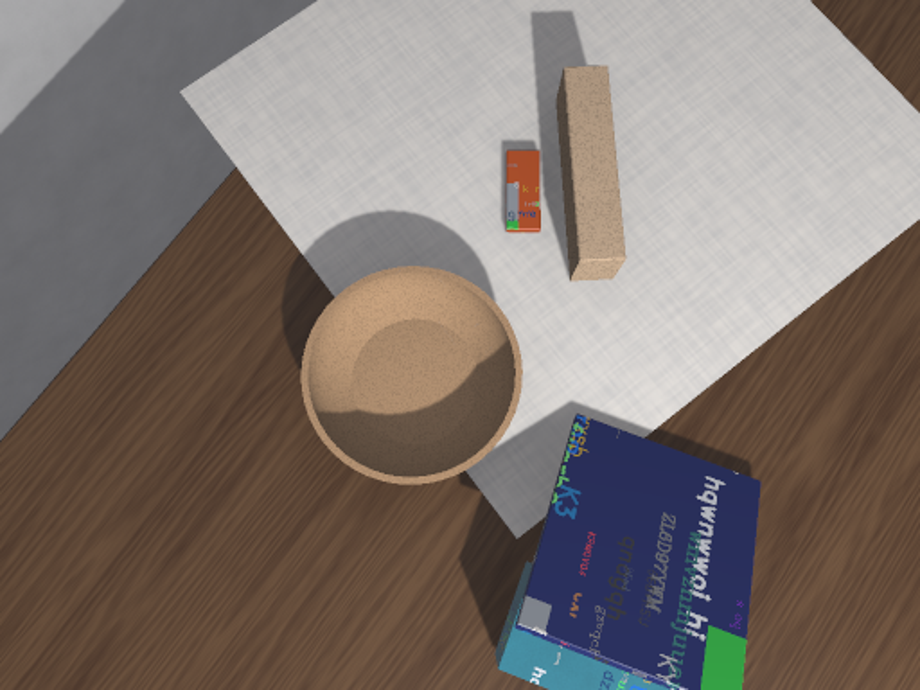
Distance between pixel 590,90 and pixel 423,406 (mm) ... 202
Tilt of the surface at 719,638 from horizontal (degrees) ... 26
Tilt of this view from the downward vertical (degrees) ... 12
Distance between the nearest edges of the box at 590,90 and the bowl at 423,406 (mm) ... 49
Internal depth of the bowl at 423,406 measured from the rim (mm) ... 29
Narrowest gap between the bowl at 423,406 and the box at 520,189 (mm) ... 48
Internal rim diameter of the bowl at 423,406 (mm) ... 110
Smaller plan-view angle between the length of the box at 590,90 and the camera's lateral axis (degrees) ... 87
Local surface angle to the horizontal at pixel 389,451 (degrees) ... 38
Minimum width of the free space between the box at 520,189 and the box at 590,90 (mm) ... 13
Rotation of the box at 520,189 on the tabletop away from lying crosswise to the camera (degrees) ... 89
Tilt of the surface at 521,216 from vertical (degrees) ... 90
